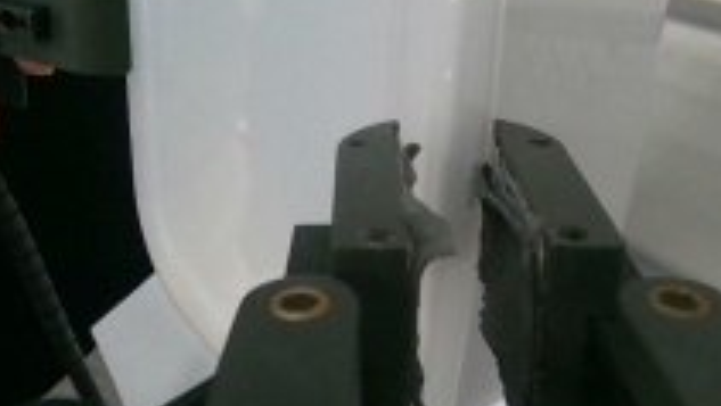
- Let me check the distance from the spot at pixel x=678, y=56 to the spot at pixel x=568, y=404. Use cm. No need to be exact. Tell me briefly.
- Somewhere around 44 cm.
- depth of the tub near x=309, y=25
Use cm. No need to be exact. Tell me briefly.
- 13 cm or so.
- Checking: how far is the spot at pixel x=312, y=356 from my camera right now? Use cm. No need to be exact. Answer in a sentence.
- That's 6 cm.
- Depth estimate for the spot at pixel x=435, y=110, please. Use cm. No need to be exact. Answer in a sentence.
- The camera is 10 cm from the spot at pixel x=435, y=110.
